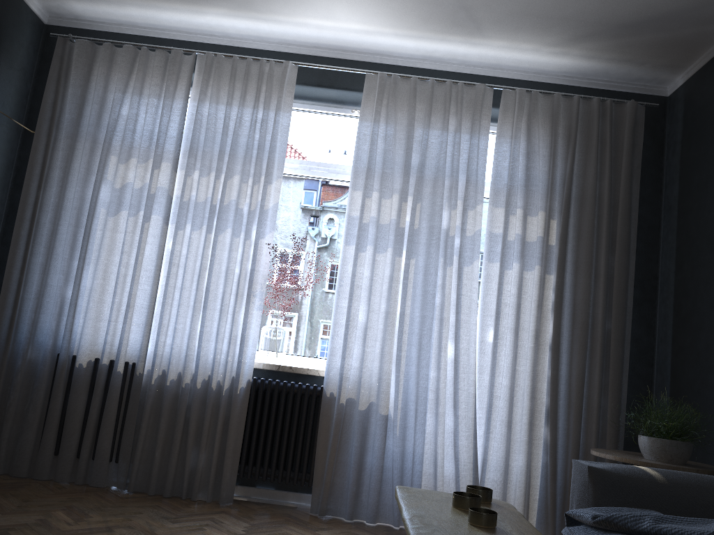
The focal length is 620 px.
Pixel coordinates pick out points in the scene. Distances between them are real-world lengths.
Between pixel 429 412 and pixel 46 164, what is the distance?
2852 millimetres

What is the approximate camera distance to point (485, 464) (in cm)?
361

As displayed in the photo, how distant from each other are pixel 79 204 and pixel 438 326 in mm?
2364

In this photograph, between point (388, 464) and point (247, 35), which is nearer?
point (388, 464)

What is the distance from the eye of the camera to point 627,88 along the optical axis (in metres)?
4.20

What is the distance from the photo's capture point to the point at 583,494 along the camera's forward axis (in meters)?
2.54

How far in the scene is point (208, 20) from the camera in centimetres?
406

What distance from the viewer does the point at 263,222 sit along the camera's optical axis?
3838mm

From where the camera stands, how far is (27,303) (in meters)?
3.83

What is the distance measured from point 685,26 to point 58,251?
3.95 m

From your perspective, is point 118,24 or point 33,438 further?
point 118,24

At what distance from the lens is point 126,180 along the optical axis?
12.9 ft

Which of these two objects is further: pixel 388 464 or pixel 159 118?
pixel 159 118

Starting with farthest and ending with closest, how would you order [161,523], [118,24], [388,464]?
1. [118,24]
2. [388,464]
3. [161,523]

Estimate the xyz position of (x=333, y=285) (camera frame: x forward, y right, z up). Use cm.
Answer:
(421, -16, -6)

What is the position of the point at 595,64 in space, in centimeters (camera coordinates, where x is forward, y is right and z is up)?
(402, 155, 138)

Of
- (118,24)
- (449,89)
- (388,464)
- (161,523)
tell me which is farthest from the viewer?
(118,24)

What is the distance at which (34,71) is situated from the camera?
4.20m

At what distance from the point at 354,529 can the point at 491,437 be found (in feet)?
3.12

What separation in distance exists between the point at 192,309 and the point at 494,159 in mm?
2123

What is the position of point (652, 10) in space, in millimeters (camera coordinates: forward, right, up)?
(3402, 1629, 1468)

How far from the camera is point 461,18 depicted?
3.69 metres

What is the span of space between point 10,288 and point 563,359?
340 cm
